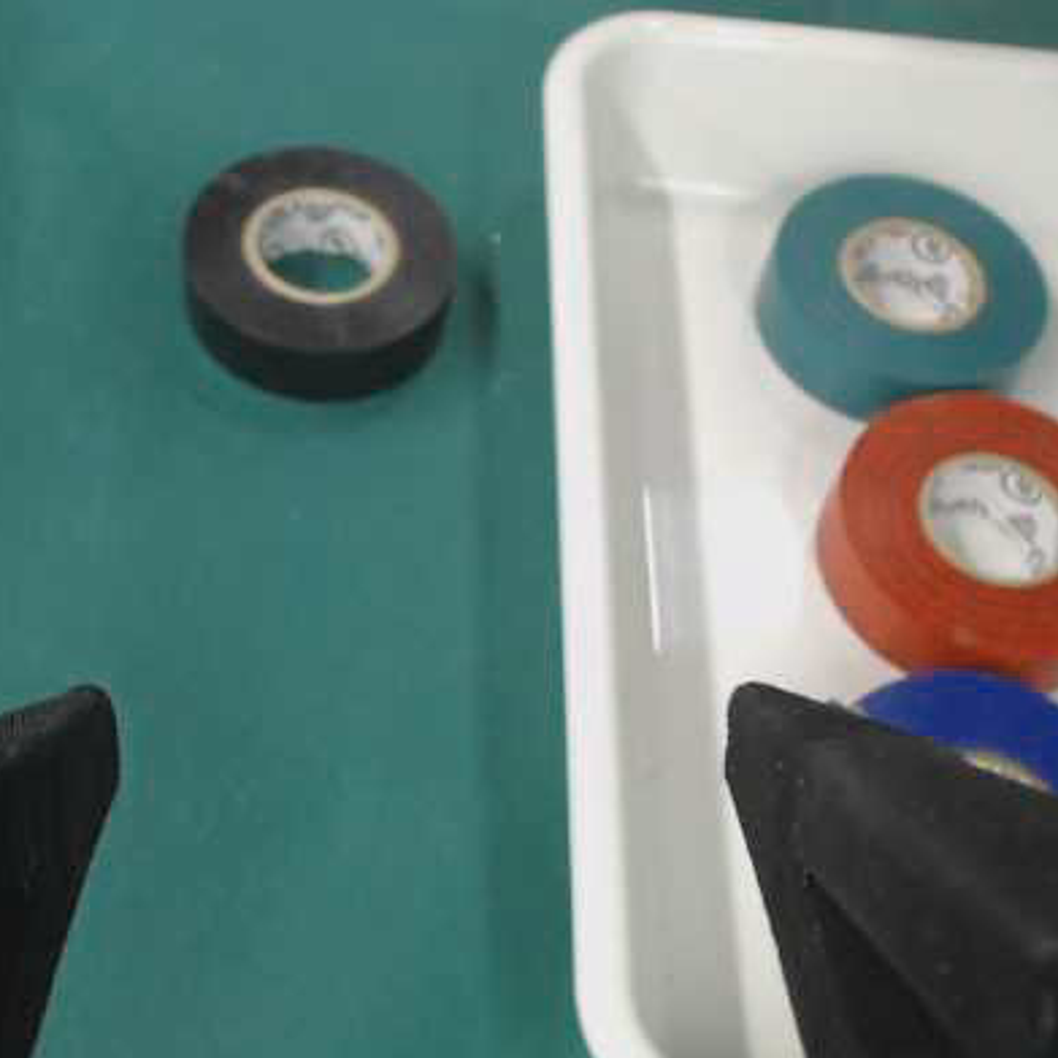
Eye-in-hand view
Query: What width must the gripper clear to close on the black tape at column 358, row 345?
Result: about 6.3 cm
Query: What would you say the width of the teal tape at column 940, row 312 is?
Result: about 7.1 cm
